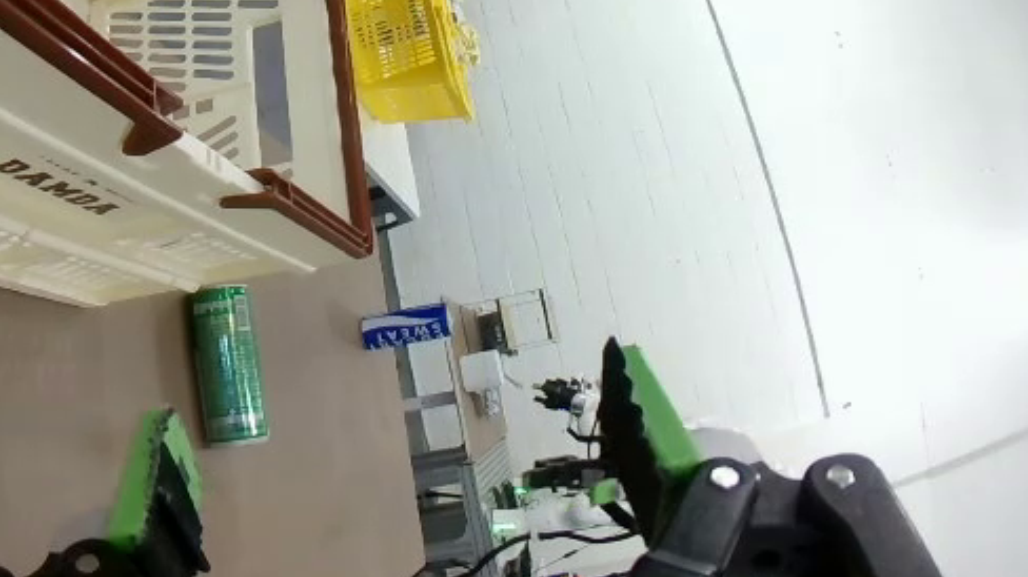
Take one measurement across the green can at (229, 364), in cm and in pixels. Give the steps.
Actual size ≈ 5.1 cm
Opposite edges: (197, 369), (258, 361)
Size in pixels = √((258 - 197)² + (369 - 361)²) = 62 px
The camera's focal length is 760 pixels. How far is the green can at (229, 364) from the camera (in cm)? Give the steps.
Depth = focal length × actual size / size in pixels = 760 × 5.1 / 62 = 62.5 cm
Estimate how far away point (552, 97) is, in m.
4.38
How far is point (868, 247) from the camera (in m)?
3.52
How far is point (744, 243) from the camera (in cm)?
379.3
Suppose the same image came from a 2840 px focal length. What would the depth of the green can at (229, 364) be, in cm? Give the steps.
Depth = focal length × actual size / size in pixels = 2840 × 5.1 / 62 = 233.6 cm
